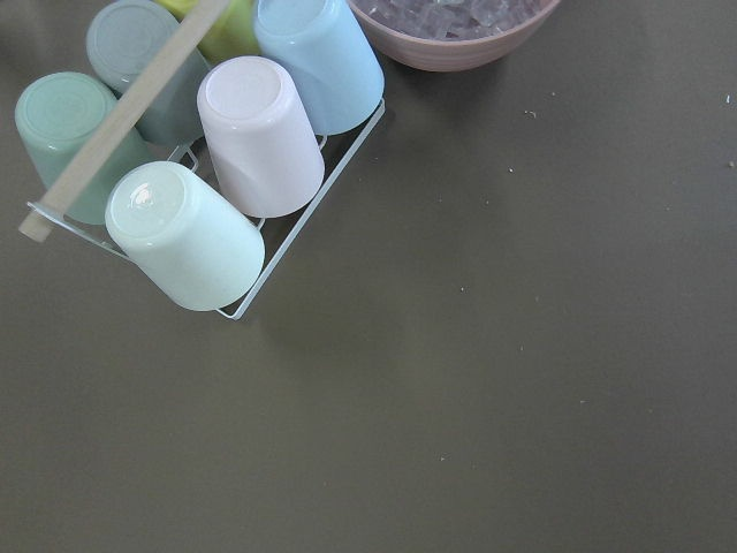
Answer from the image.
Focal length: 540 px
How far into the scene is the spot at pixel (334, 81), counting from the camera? Estimated at 345 millimeters.
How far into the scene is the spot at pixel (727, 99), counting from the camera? Estimated at 460 millimeters.
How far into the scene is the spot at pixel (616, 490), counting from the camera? Estimated at 407 millimeters.
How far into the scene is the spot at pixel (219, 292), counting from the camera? Estimated at 348 millimeters.
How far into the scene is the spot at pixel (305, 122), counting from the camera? Estimated at 343 millimeters.
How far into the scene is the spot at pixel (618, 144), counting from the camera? Estimated at 459 millimeters.
